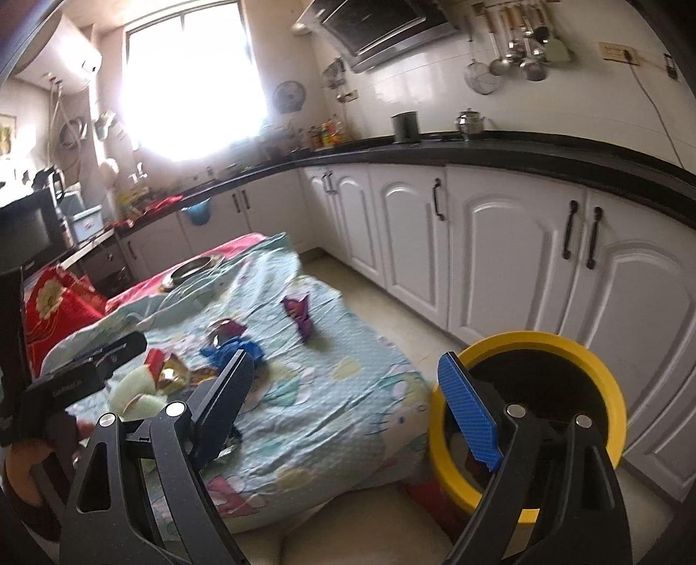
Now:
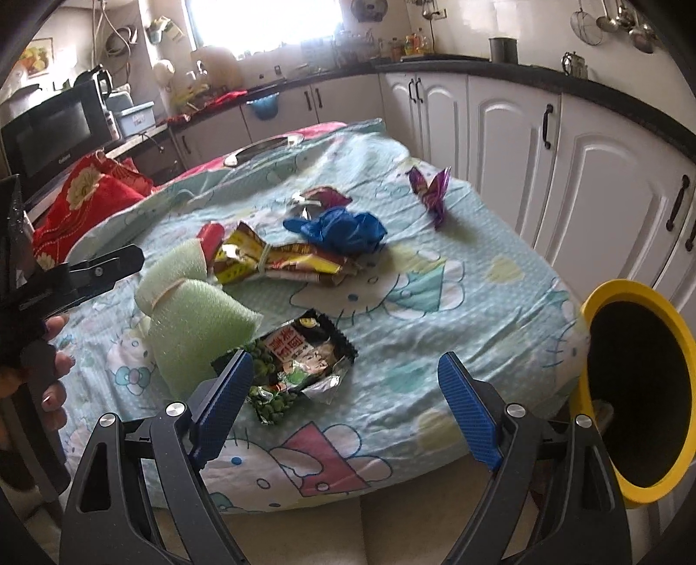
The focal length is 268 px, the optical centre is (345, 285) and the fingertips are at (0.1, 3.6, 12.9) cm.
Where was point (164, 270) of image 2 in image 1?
[127, 387]
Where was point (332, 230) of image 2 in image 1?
[225, 359]
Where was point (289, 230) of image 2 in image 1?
[204, 355]
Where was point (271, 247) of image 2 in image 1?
[191, 371]
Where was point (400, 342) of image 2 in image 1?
[267, 427]
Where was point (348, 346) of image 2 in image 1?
[237, 432]
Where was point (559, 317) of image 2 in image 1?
[387, 397]
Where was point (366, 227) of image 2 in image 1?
[247, 353]
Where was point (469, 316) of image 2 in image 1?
[311, 407]
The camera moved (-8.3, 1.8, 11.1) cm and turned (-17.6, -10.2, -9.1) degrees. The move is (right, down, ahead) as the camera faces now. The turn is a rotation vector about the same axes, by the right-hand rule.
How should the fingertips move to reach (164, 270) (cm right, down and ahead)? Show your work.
Same point in image 1: (127, 387)
Lens distortion: too large to triangulate
Depth by eye ≈ 18.2 cm
Right of the camera ≈ -14.8 cm
Down from the camera ≈ -1.3 cm
Offset = (right, down, depth) - fingertips = (-14.8, -1.3, 18.2) - (0.1, 3.6, 12.9) = (-14.9, -4.9, 5.3) cm
Would the fingertips close on that exact spot? no
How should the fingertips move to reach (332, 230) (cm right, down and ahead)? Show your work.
Same point in image 1: (225, 359)
Lens distortion: too large to triangulate
Depth by eye ≈ 20.3 cm
Right of the camera = (x - centre x) * depth / focal length = (332 - 345) * 20.3 / 268 = -1.0 cm
Down from the camera = (y - centre y) * depth / focal length = (230 - 285) * 20.3 / 268 = -4.2 cm
Offset = (right, down, depth) - fingertips = (-1.0, -4.2, 20.3) - (0.1, 3.6, 12.9) = (-1.1, -7.8, 7.4) cm
Would the fingertips close on that exact spot? no
